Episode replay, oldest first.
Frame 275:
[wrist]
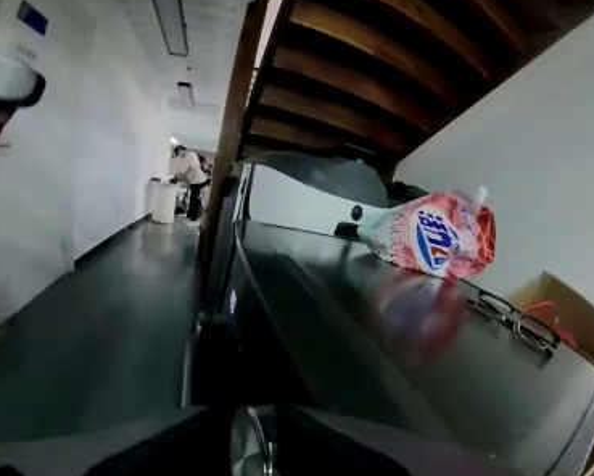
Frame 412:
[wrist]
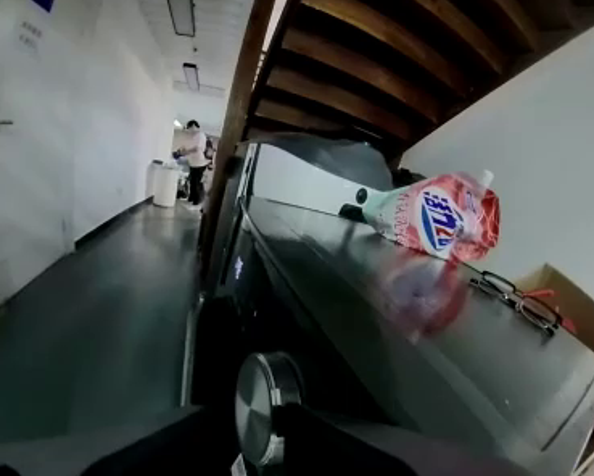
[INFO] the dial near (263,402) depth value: 10 centimeters
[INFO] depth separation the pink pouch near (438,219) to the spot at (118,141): 193 centimeters
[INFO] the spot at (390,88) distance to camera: 147 centimeters
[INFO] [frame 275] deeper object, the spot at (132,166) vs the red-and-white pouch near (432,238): the spot at (132,166)
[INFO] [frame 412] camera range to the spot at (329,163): 77 centimeters
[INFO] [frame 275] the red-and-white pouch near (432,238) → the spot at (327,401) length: 44 centimeters
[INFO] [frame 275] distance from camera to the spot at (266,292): 20 centimeters
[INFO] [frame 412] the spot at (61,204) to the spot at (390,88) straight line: 249 centimeters
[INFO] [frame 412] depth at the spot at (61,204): 141 centimeters
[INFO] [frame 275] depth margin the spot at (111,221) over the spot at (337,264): 216 centimeters
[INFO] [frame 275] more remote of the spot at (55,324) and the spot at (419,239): the spot at (55,324)
